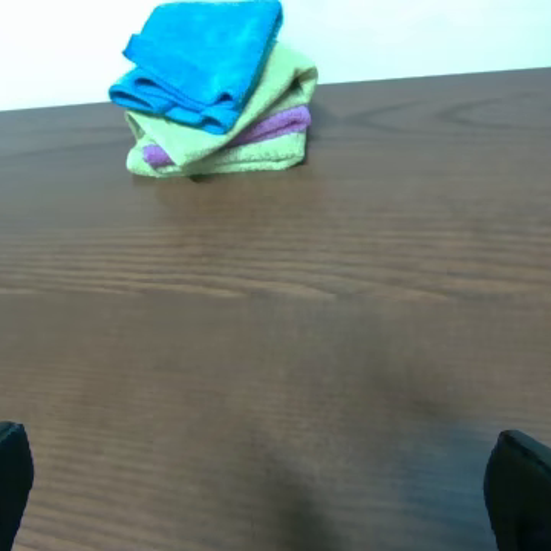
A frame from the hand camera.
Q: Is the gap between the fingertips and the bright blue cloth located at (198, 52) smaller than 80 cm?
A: yep
